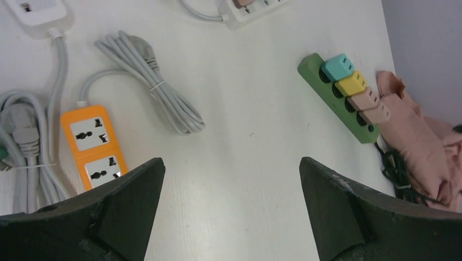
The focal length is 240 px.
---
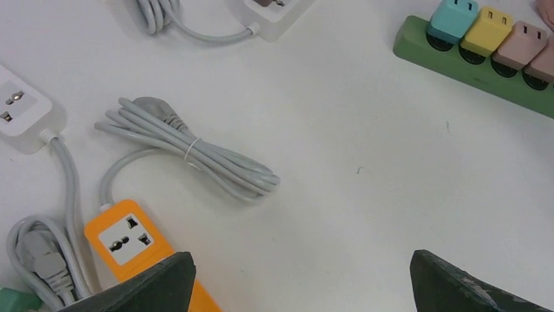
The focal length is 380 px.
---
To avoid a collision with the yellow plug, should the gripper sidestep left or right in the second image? left
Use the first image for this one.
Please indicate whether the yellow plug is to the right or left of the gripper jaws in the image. left
